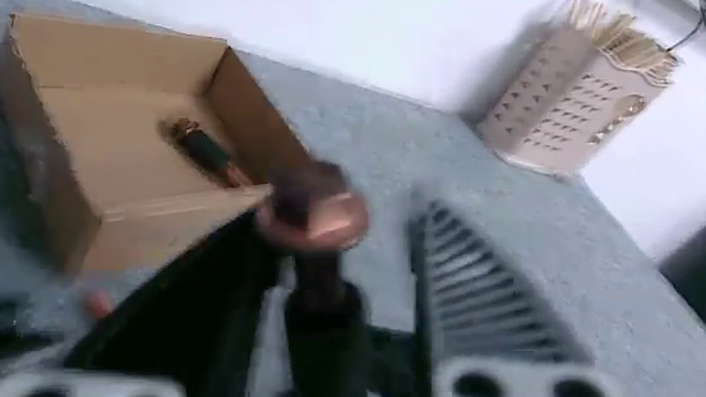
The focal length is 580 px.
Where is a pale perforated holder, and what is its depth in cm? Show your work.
Pixel: (571, 100)
Edges: (525, 166), (609, 57)
Size in the image = sqrt((609 - 525)^2 + (166 - 57)^2) = 138 px
True size: about 16.1 cm
Depth = focal length * true size / size in the image = 580 * 16.1 / 138 = 67.7 cm
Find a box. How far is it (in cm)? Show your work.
Pixel: (86, 91)
Edges: (24, 161), (256, 83)
Size in the image = sqrt((256 - 24)^2 + (161 - 83)^2) = 245 px
True size: about 16.0 cm
Depth = focal length * true size / size in the image = 580 * 16.0 / 245 = 37.9 cm
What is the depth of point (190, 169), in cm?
38.4
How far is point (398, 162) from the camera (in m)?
0.558
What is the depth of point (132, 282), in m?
0.295
